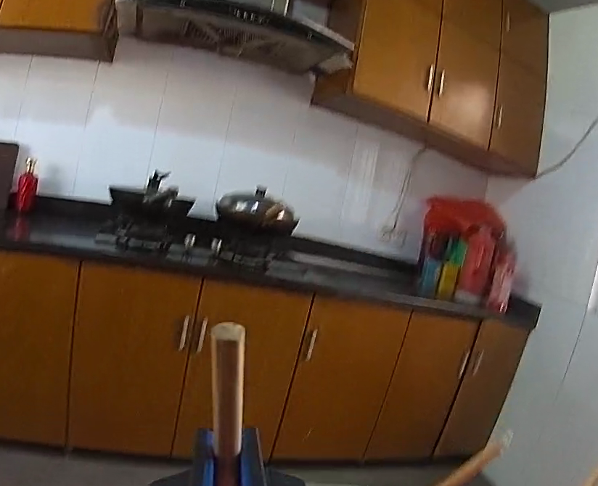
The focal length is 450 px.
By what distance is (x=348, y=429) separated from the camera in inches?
62.72

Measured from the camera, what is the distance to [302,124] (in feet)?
6.350

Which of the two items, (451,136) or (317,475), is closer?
(317,475)

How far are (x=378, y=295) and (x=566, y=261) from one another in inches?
38.59

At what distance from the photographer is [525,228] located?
6.700 feet

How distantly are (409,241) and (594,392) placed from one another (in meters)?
1.140

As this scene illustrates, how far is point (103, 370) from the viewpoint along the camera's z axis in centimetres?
123.8

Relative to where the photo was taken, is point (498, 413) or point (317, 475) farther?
point (498, 413)

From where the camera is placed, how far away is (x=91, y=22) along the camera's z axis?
125.5 centimetres

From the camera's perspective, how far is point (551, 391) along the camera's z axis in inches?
65.36

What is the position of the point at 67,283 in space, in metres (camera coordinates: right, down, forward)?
(-0.664, 0.100, 1.166)

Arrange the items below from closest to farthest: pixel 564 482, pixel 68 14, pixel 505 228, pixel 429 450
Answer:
pixel 68 14 < pixel 564 482 < pixel 429 450 < pixel 505 228

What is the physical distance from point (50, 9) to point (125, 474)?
162.1 cm

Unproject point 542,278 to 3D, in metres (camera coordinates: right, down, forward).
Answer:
(1.154, 0.108, 1.883)

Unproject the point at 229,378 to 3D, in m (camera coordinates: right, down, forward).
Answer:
(-0.015, 0.030, 0.094)

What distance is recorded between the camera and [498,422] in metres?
1.888

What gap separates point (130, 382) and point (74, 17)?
4.081 ft

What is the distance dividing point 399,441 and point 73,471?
1.283m

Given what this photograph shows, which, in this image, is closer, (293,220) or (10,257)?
(10,257)

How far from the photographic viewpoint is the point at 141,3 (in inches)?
49.49

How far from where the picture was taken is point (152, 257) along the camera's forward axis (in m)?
1.260

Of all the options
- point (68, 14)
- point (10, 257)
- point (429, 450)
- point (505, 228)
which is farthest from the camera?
point (505, 228)

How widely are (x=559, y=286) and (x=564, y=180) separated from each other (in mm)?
498
